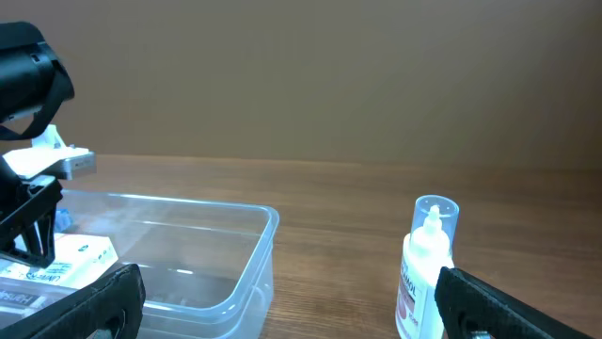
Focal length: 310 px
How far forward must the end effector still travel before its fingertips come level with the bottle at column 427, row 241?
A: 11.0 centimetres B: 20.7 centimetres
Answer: A
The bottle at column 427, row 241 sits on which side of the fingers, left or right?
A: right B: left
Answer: A
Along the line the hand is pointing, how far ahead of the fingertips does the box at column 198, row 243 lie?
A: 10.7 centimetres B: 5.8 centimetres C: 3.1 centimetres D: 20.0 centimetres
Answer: D
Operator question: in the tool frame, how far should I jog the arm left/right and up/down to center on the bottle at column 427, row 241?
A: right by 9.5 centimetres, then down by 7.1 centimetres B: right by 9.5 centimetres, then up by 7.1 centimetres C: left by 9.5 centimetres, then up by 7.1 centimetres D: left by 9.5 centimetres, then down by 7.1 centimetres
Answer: A
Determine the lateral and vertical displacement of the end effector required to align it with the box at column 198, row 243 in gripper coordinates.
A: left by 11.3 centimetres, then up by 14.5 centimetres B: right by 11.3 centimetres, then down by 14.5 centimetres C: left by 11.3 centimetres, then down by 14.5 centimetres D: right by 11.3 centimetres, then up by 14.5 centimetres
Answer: C
